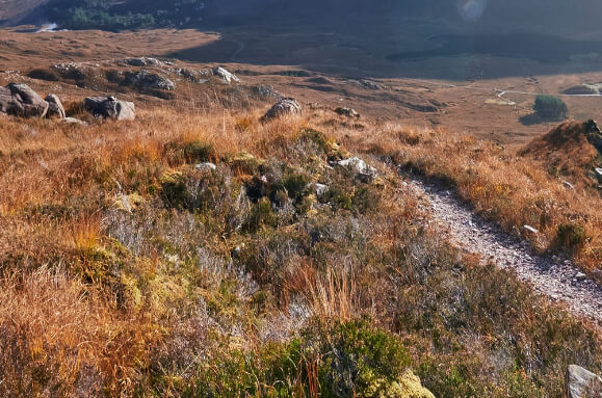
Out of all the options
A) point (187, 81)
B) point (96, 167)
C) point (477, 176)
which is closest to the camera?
point (96, 167)

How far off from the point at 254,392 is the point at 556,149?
2283 centimetres

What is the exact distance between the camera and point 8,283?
3923 millimetres

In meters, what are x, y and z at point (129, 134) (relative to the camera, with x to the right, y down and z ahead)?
(-3.70, -1.38, 12.31)

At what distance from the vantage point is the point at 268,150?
11.1 m

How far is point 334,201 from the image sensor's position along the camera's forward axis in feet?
29.8

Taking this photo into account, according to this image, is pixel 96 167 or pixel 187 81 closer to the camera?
pixel 96 167

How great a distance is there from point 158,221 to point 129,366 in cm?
323

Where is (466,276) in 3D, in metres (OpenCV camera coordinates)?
(1.98, 0.94, 6.49)

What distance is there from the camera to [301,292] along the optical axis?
16.3 ft

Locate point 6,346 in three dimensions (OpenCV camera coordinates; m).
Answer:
(-1.57, 0.80, 3.04)

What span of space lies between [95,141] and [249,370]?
9.92 m

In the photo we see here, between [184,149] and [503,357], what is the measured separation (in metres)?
6.65

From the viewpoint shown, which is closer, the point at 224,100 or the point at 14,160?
the point at 14,160

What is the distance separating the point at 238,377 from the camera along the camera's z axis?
2880mm

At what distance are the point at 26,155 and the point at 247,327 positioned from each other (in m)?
8.30

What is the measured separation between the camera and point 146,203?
23.7ft

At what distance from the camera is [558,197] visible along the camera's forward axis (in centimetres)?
1195

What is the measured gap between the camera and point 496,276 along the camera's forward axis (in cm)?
669

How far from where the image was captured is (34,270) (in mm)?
4132

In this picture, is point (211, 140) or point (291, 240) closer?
point (291, 240)

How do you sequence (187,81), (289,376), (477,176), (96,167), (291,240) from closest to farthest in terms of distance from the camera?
(289,376)
(291,240)
(96,167)
(477,176)
(187,81)

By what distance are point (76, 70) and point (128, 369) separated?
5593 centimetres
